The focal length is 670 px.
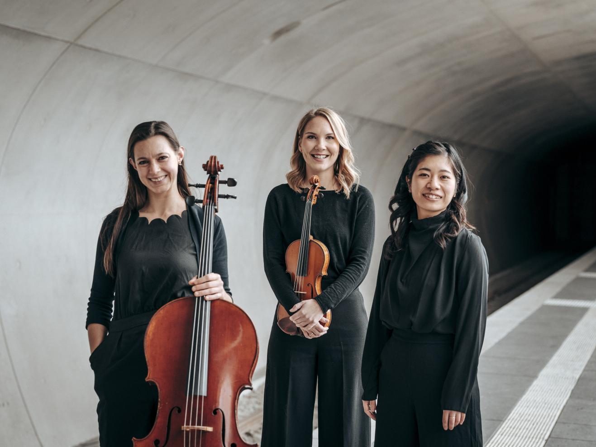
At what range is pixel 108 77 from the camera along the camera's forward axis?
16.4 feet

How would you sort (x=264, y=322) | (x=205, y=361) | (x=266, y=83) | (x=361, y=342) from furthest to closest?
(x=264, y=322) → (x=266, y=83) → (x=361, y=342) → (x=205, y=361)

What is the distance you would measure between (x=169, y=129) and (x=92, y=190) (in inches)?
115

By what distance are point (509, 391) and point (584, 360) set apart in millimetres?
1366

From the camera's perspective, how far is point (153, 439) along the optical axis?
7.70 feet

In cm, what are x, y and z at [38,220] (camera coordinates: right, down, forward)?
(-188, -2, 484)

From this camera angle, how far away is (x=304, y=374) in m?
2.84

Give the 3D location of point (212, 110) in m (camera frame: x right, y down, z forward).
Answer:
(-0.83, -1.10, 6.48)

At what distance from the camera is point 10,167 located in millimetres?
4505

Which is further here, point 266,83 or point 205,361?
point 266,83

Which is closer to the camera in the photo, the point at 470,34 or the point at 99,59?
the point at 99,59

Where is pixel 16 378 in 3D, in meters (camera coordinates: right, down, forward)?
(-1.91, 1.05, 4.56)

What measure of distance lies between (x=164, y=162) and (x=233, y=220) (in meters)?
4.93

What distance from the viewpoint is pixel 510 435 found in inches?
170

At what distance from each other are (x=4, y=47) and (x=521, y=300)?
25.7 feet

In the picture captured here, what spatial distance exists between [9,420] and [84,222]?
1.60m

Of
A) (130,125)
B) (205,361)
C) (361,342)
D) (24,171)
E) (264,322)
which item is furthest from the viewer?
(264,322)

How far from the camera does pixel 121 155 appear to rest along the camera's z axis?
5598 mm

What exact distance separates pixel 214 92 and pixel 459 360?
447 cm

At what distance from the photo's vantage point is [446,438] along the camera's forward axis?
246cm

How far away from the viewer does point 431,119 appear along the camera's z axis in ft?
38.3

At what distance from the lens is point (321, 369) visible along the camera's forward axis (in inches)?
112
